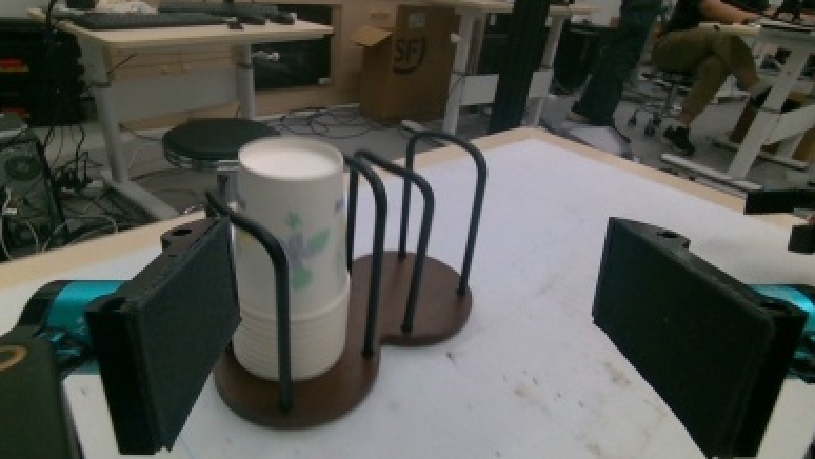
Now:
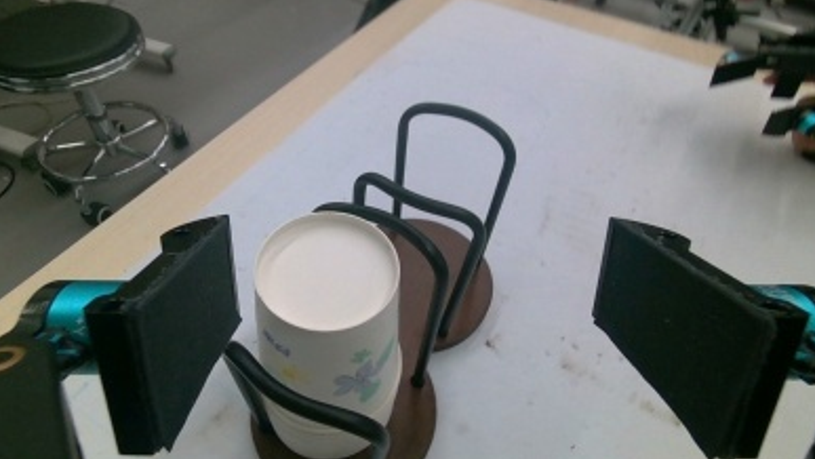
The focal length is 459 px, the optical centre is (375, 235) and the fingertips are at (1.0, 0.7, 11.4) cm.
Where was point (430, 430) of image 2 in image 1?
[362, 390]
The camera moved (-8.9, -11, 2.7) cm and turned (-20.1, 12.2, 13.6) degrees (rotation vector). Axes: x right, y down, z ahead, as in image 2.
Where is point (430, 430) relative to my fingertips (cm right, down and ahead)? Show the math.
Same point in image 1: (362, 390)
Lens distortion: small
Without the rotation = (362, 390) rotated by (20.1, -12.2, -13.6) degrees = (283, 236)
Shift in y = 236 - 430 = -194 px
Pixels from centre = 236 - 235 = 1 px
Depth = (focal length × move down - pixels from centre × move ahead) / shift = (459 × (-11) - 1 × 2.7) / (-194) = (-5049 - 2.7) / (-194) = -5051.7 / (-194) = 26.0 cm
Right of the camera = (x - centre x) × depth / focal length = (430 - 375) × 26.0 / 459 = 3.1 cm
Down from the camera = (y - centre y) × depth / focal length = (430 - 235) × 26.0 / 459 = 11.0 cm
From the fingertips = (right, down, depth) - fingertips = (3.1, 11.0, 26.0) - (1.0, 0.7, 11.4) = (2.1, 10.3, 14.6) cm
Between the fingers? no
